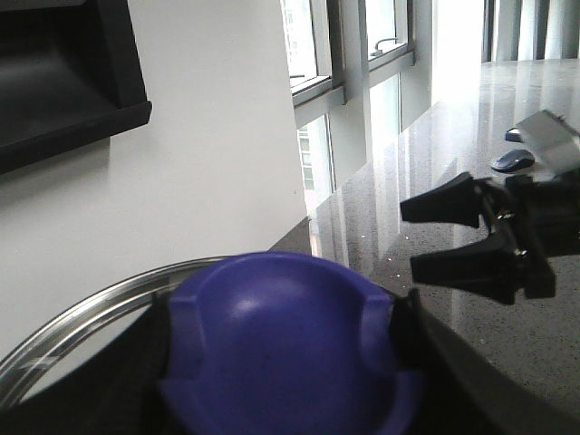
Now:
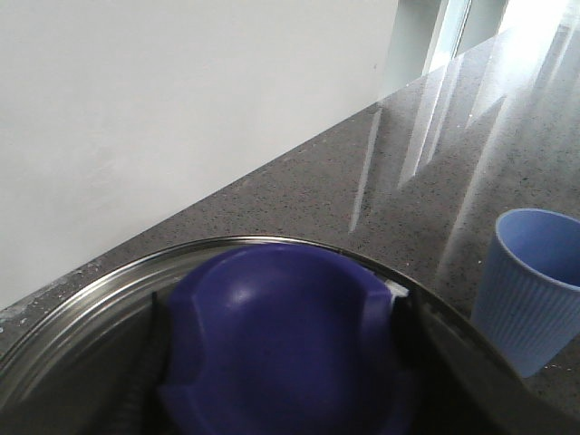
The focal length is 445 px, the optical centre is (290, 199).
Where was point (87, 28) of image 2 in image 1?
[55, 258]
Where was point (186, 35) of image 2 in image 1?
[125, 236]
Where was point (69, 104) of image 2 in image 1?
[51, 308]
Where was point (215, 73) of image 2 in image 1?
[154, 250]
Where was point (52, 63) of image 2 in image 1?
[36, 287]
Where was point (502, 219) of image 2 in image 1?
hidden
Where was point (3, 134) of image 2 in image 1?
[10, 341]
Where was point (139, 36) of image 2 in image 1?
[91, 249]
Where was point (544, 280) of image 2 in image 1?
hidden
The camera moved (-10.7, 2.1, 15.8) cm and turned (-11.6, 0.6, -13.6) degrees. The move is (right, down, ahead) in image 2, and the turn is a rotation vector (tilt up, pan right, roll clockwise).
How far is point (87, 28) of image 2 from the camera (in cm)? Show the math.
In image 1: (55, 258)
Lens distortion: small
Without the rotation = (55, 258) rotated by (11.6, -0.6, 13.6) degrees = (51, 110)
Shift in y = 110 − 28 = 82 px
Pixels from centre = 110 − 199 = -89 px
Depth = (focal length × move down − pixels from centre × move ahead) ÷ shift = (445 × 2.1 − (-89) × 15.8) ÷ 82 = (934.5 − (-1406.2)) ÷ 82 = 2340.7 ÷ 82 = 28.5 cm
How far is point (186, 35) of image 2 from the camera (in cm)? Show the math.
In image 1: (125, 236)
Lens distortion: small
Without the rotation = (125, 236) rotated by (11.6, -0.6, 13.6) degrees = (124, 105)
Shift in y = 105 − 35 = 70 px
Pixels from centre = 105 − 199 = -94 px
Depth = (focal length × move down − pixels from centre × move ahead) ÷ shift = (445 × 2.1 − (-94) × 15.8) ÷ 70 = (934.5 − (-1485.2)) ÷ 70 = 2419.7 ÷ 70 = 34.6 cm
